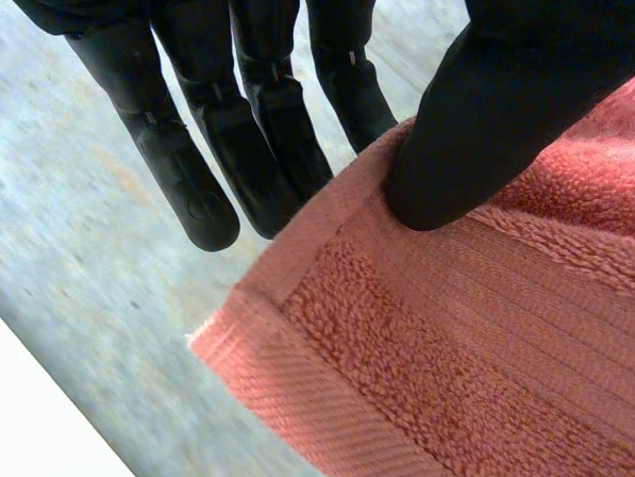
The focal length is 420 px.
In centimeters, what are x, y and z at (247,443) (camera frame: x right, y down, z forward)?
(-7.9, 23.1, 46.7)

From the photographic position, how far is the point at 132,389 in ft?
1.589

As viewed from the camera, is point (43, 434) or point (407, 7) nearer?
point (43, 434)

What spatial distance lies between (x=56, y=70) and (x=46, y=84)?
0.91 inches

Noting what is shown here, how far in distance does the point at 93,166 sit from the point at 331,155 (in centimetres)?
30.3

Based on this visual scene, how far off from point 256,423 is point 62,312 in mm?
270

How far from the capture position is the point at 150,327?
1.626ft

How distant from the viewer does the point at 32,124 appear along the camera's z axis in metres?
0.548

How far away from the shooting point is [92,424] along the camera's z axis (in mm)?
478

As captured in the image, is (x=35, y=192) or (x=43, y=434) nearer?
(x=43, y=434)

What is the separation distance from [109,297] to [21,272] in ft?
0.385

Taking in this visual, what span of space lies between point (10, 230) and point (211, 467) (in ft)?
1.253

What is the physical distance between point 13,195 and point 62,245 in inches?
3.77

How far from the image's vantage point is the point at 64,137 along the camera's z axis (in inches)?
21.36

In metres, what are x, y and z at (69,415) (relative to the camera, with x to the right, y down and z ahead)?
(-0.276, 0.197, 0.463)

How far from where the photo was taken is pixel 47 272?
0.514 metres

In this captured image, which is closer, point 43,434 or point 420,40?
point 43,434

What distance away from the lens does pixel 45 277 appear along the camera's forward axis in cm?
51.3

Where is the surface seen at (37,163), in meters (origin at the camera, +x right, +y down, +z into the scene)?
(-0.359, -0.096, 0.538)

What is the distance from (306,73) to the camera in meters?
0.541

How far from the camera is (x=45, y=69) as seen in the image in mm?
560
